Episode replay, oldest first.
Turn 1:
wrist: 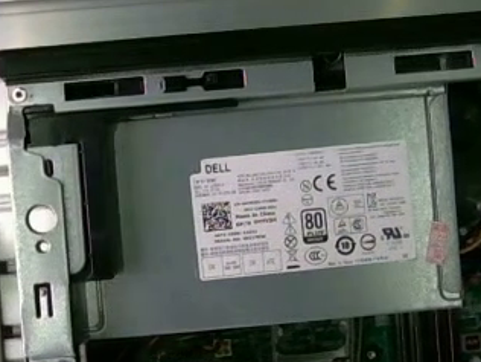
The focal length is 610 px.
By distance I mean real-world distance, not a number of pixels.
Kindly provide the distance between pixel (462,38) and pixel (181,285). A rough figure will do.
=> 0.13 meters.
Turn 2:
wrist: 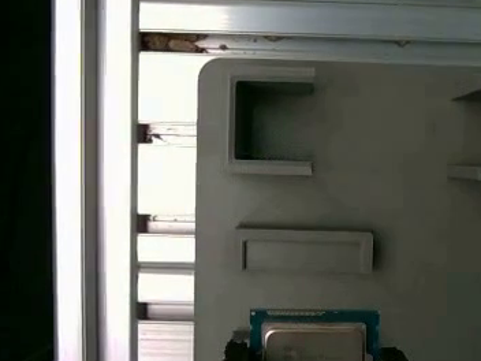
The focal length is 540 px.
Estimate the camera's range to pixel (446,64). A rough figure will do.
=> 0.23 meters.
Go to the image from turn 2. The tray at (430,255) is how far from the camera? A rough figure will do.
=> 0.23 meters.
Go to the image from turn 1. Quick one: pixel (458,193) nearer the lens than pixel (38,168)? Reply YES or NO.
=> NO.
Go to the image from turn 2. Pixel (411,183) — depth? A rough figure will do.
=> 0.23 meters.
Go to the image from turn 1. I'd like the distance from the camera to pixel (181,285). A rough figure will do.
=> 0.21 meters.
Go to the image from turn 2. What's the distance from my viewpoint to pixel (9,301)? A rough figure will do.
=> 1.14 meters.
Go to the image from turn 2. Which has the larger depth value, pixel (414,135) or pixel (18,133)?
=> Pixel (18,133).
